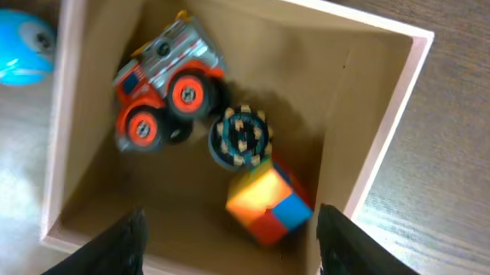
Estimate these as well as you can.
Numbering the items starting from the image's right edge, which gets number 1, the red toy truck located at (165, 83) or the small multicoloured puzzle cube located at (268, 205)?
the small multicoloured puzzle cube

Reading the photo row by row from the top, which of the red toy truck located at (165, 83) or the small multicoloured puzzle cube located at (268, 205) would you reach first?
the red toy truck

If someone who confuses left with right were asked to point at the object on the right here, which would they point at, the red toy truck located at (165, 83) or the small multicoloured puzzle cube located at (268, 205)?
the red toy truck

